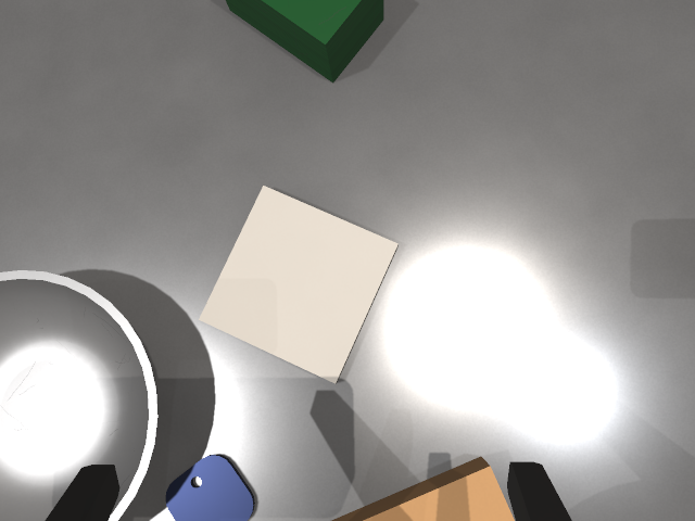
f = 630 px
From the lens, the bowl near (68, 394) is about 23.4cm away.
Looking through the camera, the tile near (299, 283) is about 23.2cm away.
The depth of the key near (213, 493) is 22.6cm.
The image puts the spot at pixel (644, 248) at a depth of 23.2cm.
